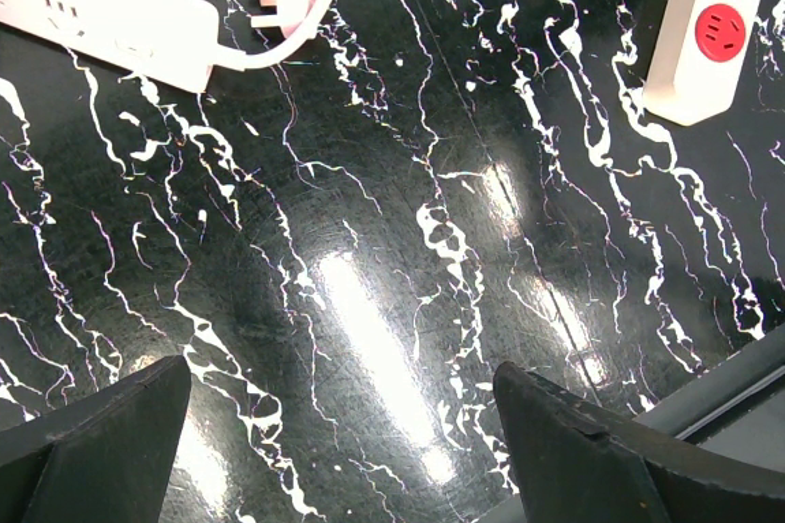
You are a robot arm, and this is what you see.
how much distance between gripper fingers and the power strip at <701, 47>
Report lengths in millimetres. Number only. 347
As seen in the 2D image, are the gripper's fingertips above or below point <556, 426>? above
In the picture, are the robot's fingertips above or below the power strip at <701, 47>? below
